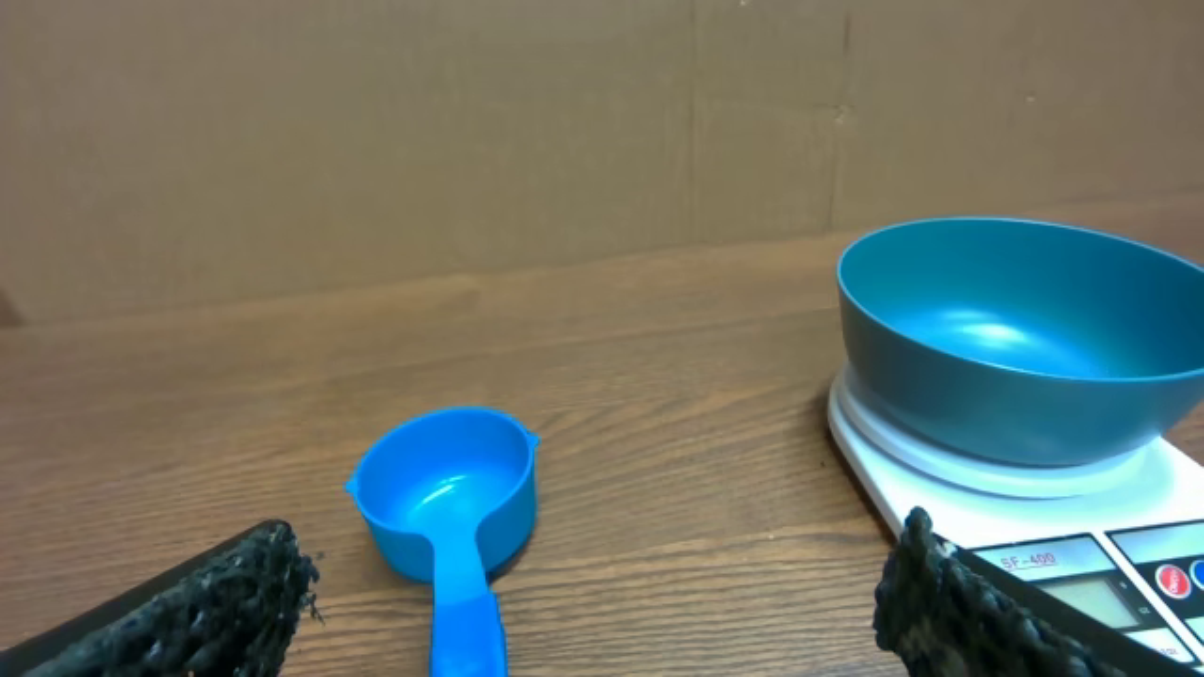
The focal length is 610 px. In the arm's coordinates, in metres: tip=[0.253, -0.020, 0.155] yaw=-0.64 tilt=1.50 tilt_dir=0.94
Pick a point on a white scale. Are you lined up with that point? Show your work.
White scale: pixel (1088, 527)
Spot straight below the gripper: below the image
Error right in the image ≈ 0.202 m
Error up in the image ≈ 0.123 m
Image right, in the arm's axes = (cos(yaw), sin(yaw)) = (cos(-0.64), sin(-0.64)) = (0.802, -0.597)
Image up, in the arm's axes = (-sin(yaw), cos(yaw)) = (0.597, 0.802)
Move = error right × image right + error up × image up = 0.202 × (0.802, -0.597) + 0.123 × (0.597, 0.802) = (0.235, -0.022) m
Target = tip + move = (0.253, -0.020) + (0.235, -0.022) = (0.488, -0.042) m
Length of the move = √(0.235² + (-0.022)²) = 0.236 m
Lined up (within 0.02 m)? 0.236 ≥ 0.02, so no
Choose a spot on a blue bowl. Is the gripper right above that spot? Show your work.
Blue bowl: pixel (1022, 322)
Spot straight below the gripper: below the image
Error right in the image ≈ 0.237 m
Error up in the image ≈ 0.248 m
Image right, in the arm's axes = (cos(yaw), sin(yaw)) = (cos(-0.64), sin(-0.64)) = (0.802, -0.597)
Image up, in the arm's axes = (-sin(yaw), cos(yaw)) = (0.597, 0.802)
Move = error right × image right + error up × image up = 0.237 × (0.802, -0.597) + 0.248 × (0.597, 0.802) = (0.338, 0.057) m
Target = tip + move = (0.253, -0.020) + (0.338, 0.057) = (0.591, 0.037) m
Length of the move = √(0.338² + 0.057²) = 0.343 m
Lined up (within 0.02 m)? 0.343 ≥ 0.02, so no
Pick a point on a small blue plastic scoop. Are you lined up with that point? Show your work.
Small blue plastic scoop: pixel (441, 488)
Spot straight below the gripper: below the image
Error right in the image ≈ -0.098 m
Error up in the image ≈ 0.180 m
Image right, in the arm's axes = (cos(yaw), sin(yaw)) = (cos(-0.64), sin(-0.64)) = (0.802, -0.597)
Image up, in the arm's axes = (-sin(yaw), cos(yaw)) = (0.597, 0.802)
Move = error right × image right + error up × image up = -0.098 × (0.802, -0.597) + 0.180 × (0.597, 0.802) = (0.029, 0.203) m
Target = tip + move = (0.253, -0.020) + (0.029, 0.203) = (0.282, 0.183) m
Length of the move = √(0.029² + 0.203²) = 0.205 m
Lined up (within 0.02 m)? 0.205 ≥ 0.02, so no
